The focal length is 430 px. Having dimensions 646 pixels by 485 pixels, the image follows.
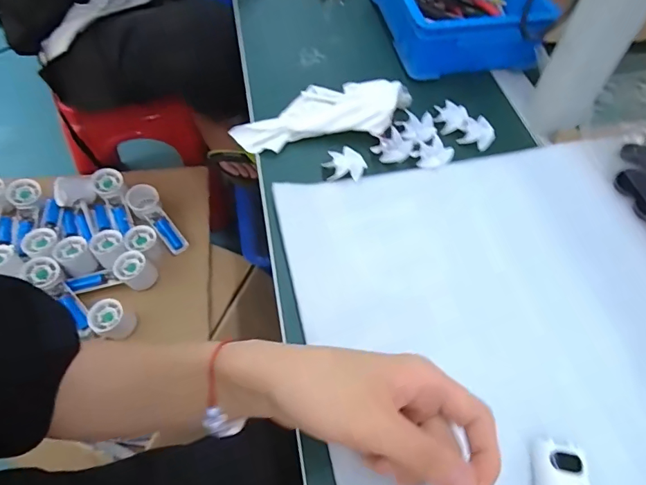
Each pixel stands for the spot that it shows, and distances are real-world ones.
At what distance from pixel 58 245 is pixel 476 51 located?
2.515 feet

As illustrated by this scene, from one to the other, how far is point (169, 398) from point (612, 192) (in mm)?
414

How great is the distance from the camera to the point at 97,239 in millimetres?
824

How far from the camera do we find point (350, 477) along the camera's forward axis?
0.276 m

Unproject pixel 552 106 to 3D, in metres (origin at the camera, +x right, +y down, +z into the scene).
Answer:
(0.234, -0.139, 0.430)

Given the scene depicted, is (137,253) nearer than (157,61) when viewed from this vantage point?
No

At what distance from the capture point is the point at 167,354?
280 mm

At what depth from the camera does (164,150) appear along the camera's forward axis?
1.390 m

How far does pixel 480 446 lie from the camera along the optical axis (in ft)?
0.707

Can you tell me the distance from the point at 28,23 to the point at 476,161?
0.842m

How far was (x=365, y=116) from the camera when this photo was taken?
43.2 cm

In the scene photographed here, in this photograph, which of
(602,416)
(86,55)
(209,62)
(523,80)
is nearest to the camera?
(602,416)

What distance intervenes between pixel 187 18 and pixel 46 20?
336mm

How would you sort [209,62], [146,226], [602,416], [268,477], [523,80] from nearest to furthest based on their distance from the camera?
1. [602,416]
2. [268,477]
3. [523,80]
4. [209,62]
5. [146,226]

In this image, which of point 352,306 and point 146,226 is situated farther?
point 146,226

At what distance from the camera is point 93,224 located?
0.899 metres

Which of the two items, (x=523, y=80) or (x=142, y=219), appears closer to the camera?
(x=523, y=80)

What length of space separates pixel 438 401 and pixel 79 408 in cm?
24.3

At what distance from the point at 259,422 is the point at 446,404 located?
29.8 centimetres

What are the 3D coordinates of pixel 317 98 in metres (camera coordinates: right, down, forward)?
(-0.005, -0.149, 0.449)

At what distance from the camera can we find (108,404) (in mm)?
300

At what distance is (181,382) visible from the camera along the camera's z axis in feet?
0.918

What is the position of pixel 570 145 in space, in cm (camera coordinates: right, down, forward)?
(25.0, -9.8, 42.3)
